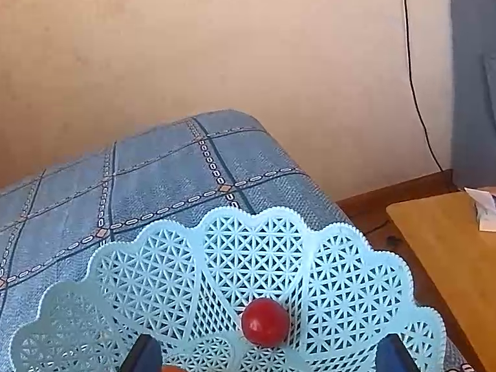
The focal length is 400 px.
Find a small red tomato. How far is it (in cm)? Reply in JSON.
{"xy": [264, 320], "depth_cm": 21.9}
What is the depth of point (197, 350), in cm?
23.5
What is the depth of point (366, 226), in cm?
142.2
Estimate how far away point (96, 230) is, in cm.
36.1
